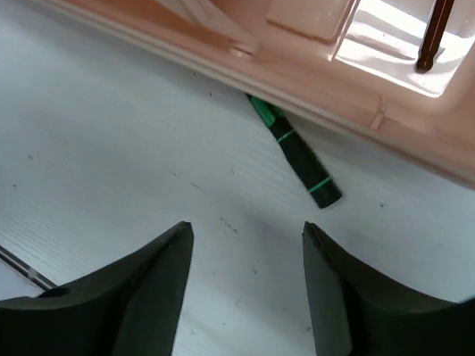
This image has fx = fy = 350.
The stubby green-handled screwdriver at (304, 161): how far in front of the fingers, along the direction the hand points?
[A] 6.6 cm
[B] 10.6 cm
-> A
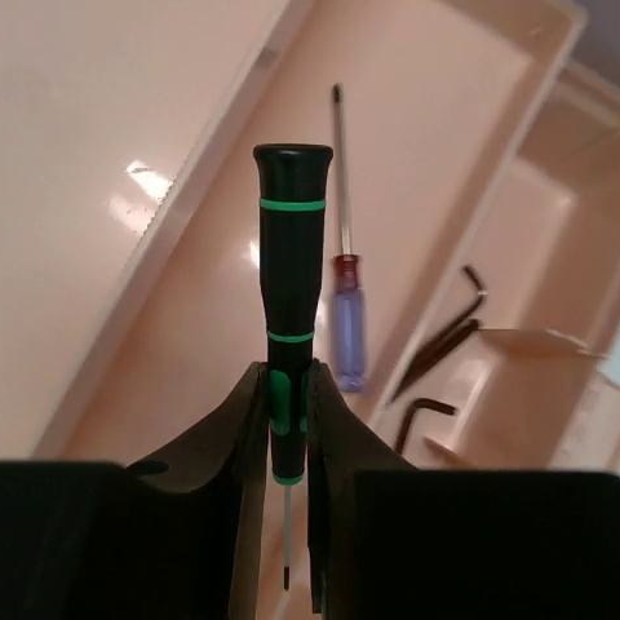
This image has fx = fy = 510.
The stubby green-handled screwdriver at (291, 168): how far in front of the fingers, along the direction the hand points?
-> 1.7 cm
